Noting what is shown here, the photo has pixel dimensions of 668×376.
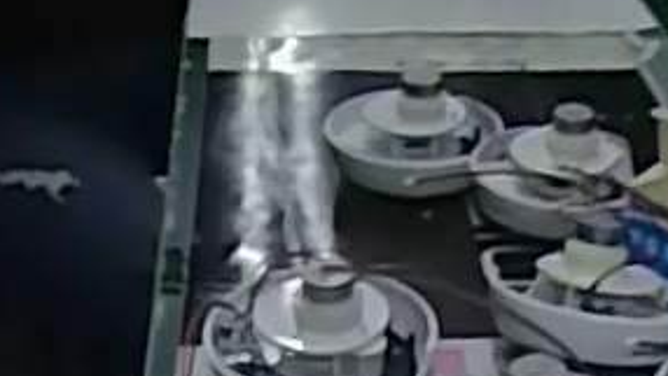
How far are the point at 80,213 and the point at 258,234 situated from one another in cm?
40.9

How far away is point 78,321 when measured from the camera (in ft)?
4.170

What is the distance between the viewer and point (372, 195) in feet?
2.633

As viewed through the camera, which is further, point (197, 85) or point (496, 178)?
point (197, 85)

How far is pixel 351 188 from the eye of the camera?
0.823 metres

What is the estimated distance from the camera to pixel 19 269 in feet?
4.196

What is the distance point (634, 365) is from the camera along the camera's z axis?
62.9 cm

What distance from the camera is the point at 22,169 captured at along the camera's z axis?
3.883ft

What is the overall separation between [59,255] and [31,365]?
0.559ft

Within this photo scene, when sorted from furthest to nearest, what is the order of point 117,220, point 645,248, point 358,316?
point 117,220, point 645,248, point 358,316

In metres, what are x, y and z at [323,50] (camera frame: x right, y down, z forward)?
(-0.007, -0.100, 1.033)

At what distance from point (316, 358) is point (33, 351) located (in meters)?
0.762

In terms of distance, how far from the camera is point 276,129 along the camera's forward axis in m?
0.869

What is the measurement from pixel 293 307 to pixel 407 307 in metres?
0.057

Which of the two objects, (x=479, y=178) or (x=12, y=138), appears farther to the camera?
(x=12, y=138)

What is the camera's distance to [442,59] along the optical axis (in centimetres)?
99.5

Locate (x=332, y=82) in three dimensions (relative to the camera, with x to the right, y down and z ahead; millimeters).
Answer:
(0, -68, 930)

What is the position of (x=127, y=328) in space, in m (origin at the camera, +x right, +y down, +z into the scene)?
(-0.179, 0.122, 1.242)

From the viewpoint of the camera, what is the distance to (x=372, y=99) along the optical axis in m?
0.819

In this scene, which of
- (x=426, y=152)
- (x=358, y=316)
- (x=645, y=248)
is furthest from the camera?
(x=426, y=152)

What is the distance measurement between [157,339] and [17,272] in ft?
1.992

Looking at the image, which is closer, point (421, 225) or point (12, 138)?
point (421, 225)
